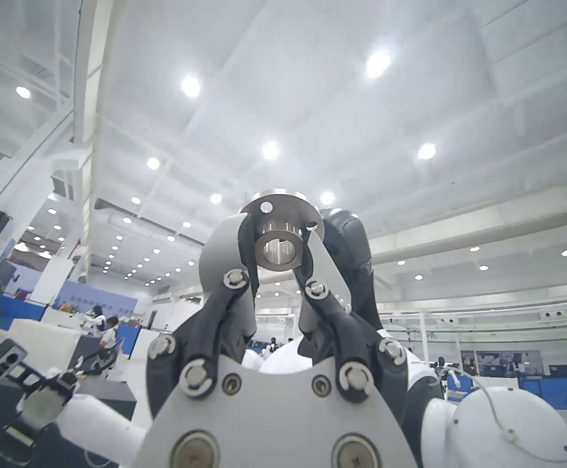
3D distance between the round metal flange at 279,231 and the surface at 477,148	13.3 ft
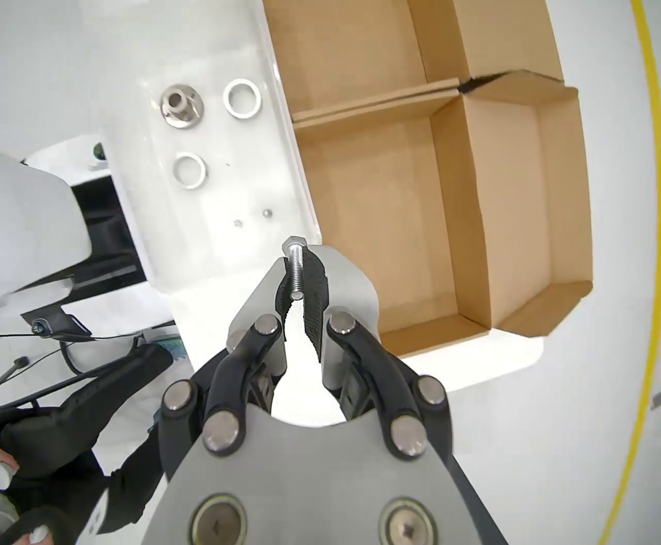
3D distance between the hex-head bolt at 295,279 and the surface at 288,140	0.6 ft
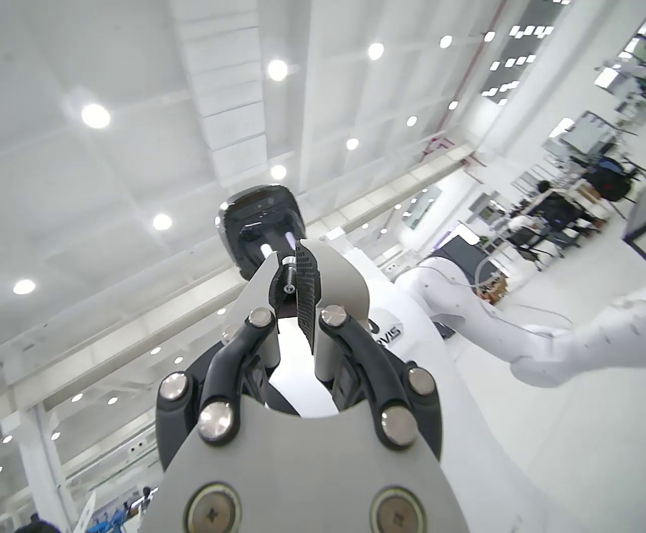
3D distance between the surface at 59,170 and the surface at 308,11	10.0 ft
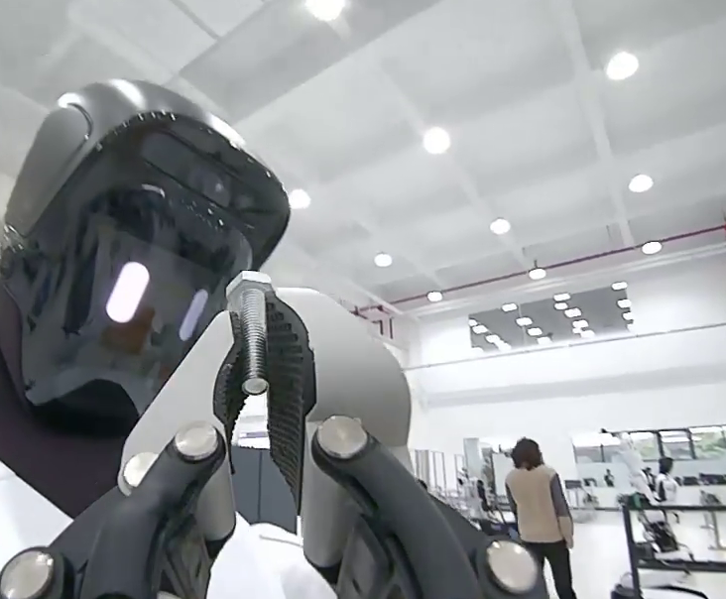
3D distance between the surface at 432,544 and the surface at 403,140	16.2 ft
